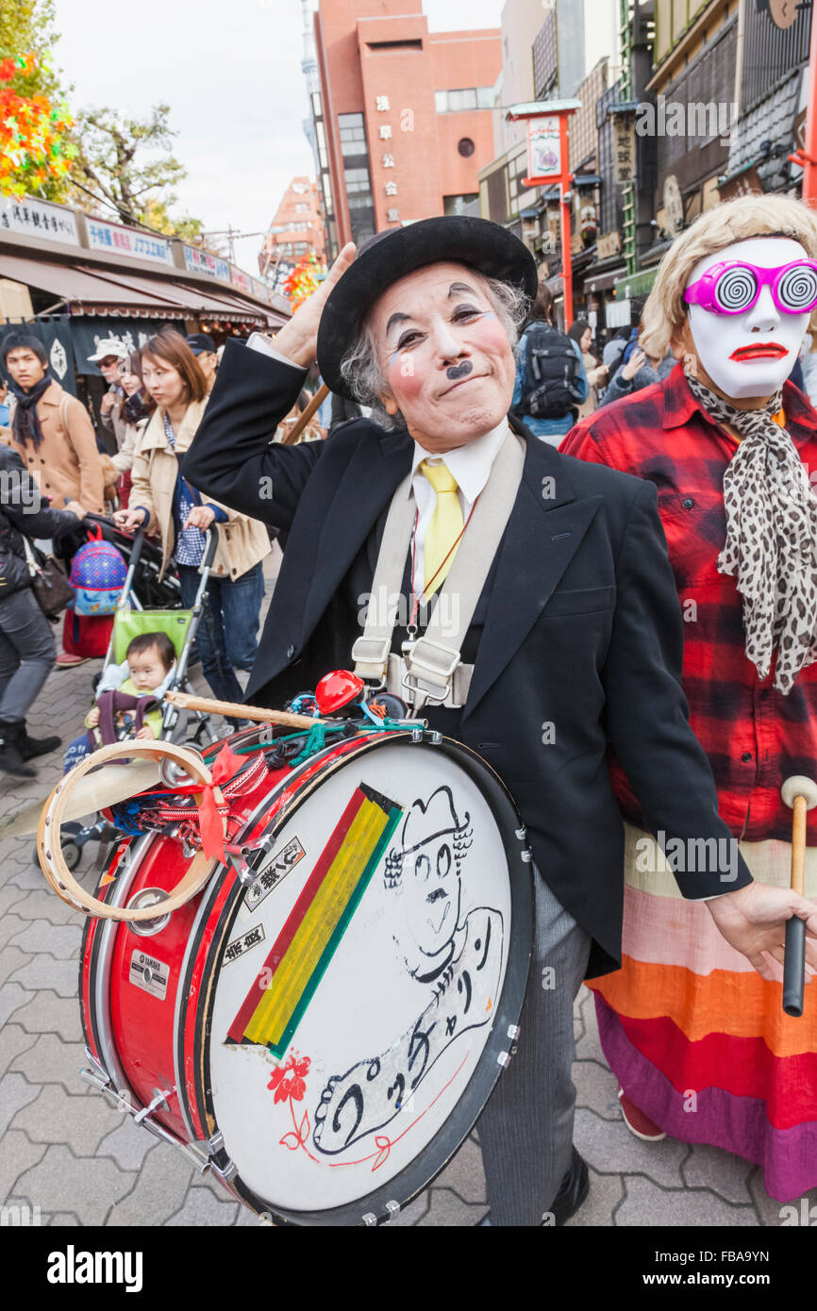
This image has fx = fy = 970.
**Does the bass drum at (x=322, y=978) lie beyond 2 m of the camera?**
nope

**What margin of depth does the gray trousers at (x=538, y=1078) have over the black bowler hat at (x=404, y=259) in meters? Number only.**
0.2

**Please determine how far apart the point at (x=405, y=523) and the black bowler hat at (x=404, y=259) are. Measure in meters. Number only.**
0.3

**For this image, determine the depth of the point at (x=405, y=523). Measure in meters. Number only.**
1.3

